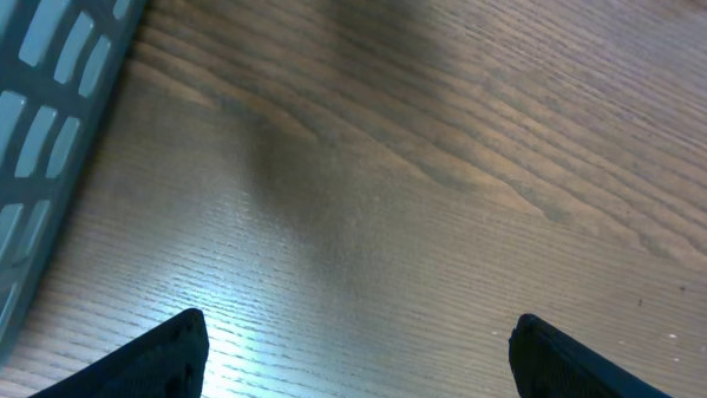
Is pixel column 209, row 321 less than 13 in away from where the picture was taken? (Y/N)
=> Y
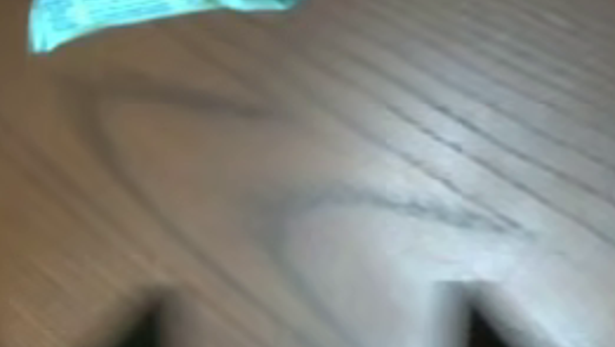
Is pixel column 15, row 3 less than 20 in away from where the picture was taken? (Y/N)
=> Y
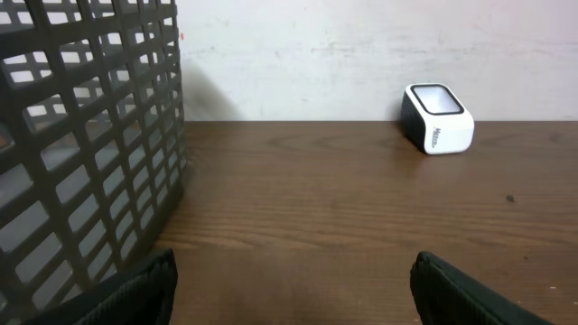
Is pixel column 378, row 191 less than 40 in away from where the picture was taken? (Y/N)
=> Y
